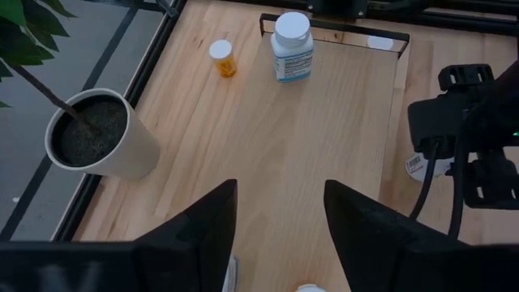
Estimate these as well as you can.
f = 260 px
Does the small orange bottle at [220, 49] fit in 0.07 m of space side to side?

yes

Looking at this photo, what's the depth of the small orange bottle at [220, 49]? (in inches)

It's 19.8 in away.

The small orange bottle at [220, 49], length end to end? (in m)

Maybe 0.072 m.

